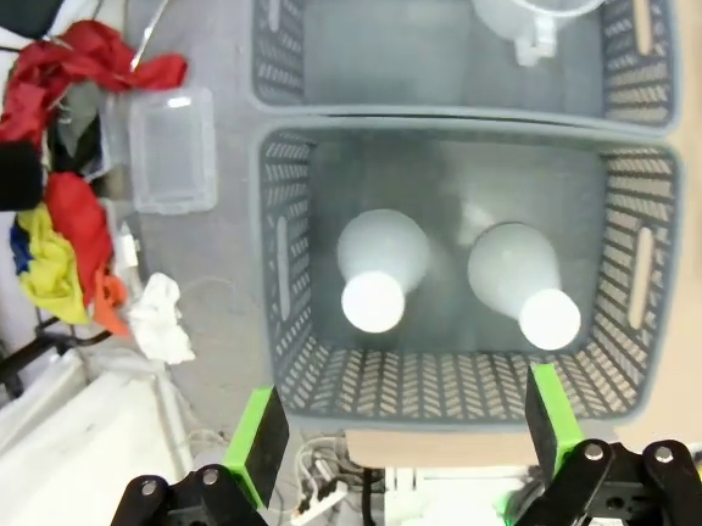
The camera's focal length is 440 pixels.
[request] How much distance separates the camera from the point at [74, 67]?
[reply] 42.2 inches
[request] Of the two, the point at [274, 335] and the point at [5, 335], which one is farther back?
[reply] the point at [5, 335]
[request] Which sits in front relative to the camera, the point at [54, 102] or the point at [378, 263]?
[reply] the point at [378, 263]
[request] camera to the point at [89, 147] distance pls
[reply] 47.5 inches
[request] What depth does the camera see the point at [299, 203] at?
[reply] 15.0 inches
